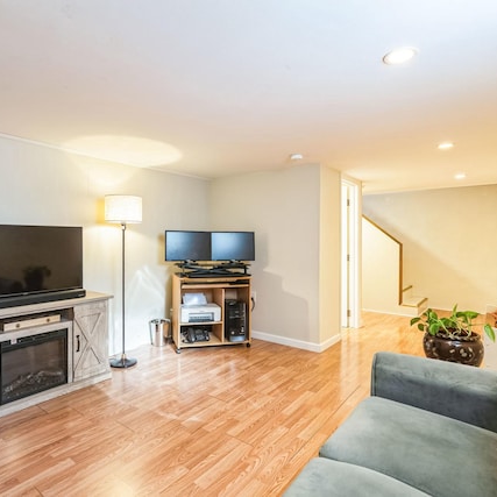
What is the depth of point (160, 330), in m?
3.957
